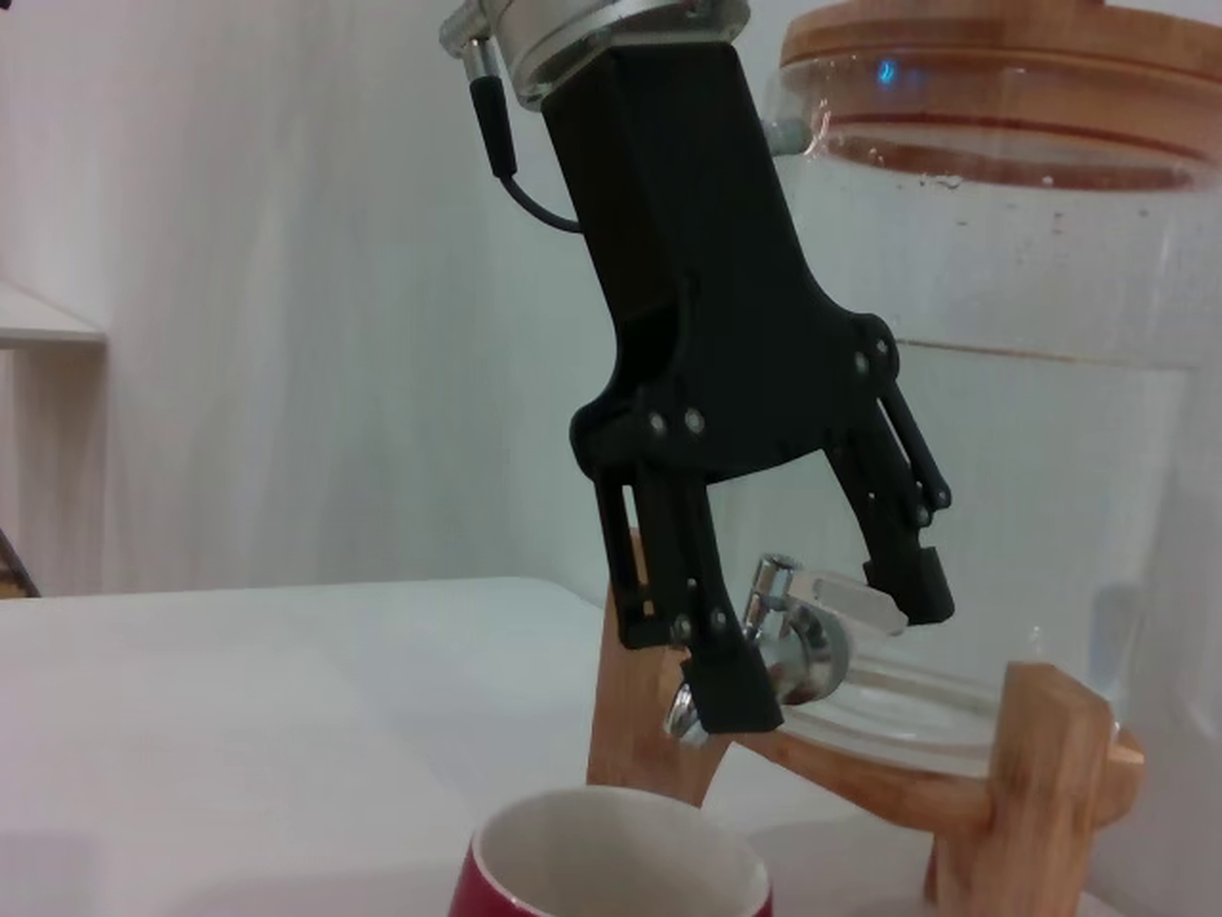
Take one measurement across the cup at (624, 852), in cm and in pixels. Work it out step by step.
Physical span ≈ 8.0 cm
Opposite edges: (468, 852), (753, 852)
Span in the image = 753 − 468 = 285 px
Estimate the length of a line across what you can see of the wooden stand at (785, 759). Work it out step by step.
Physical span ≈ 18.6 cm
Opposite edges: (591, 731), (1128, 810)
Span in the image = √((1128 − 591)² + (810 − 731)²) = 543 px
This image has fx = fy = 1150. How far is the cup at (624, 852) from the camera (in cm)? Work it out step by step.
Depth = focal length × physical span / span in the image = 1150 × 8.0 / 285 = 32.3 cm
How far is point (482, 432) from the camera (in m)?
0.913
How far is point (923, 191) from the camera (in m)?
0.333
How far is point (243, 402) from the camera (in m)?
1.287
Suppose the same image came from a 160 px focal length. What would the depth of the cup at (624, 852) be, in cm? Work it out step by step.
Depth = focal length × physical span / span in the image = 160 × 8.0 / 285 = 4.5 cm
